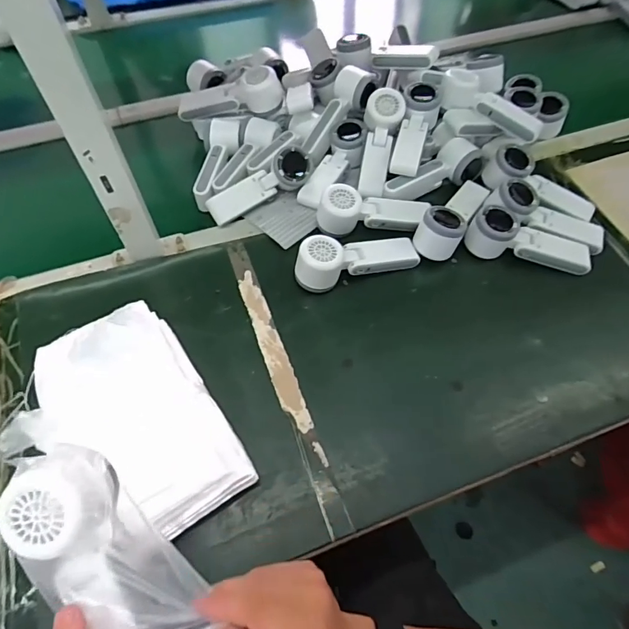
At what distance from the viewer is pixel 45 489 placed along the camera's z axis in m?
0.284

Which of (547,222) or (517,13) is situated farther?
(517,13)

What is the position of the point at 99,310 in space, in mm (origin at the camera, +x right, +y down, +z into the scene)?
(-271, -5, 562)

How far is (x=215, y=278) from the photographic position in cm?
59.2

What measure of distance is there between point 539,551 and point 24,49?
4.623 ft

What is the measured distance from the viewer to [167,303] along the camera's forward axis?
1.852 feet

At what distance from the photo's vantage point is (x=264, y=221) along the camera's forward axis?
2.128 ft

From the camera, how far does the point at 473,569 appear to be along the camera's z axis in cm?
111.2

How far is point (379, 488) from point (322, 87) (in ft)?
2.030

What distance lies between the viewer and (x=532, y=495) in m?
1.198

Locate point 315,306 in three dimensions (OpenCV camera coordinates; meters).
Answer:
(0.002, -0.010, 0.586)

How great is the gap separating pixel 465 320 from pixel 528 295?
93mm

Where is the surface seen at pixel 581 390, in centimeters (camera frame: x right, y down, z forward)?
(30.7, 8.7, 51.2)

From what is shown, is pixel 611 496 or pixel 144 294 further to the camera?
pixel 611 496

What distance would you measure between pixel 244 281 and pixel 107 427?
243mm

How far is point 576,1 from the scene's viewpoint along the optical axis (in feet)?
3.296

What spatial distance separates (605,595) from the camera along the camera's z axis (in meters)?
0.993

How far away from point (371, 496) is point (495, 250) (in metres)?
0.370

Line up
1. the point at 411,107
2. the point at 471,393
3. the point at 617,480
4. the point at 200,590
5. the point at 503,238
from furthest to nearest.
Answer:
the point at 617,480
the point at 411,107
the point at 503,238
the point at 471,393
the point at 200,590

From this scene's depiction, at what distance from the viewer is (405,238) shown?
0.619 metres

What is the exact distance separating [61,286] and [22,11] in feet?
1.037

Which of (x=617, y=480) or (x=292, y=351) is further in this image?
(x=617, y=480)

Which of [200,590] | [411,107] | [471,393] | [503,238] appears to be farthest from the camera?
[411,107]
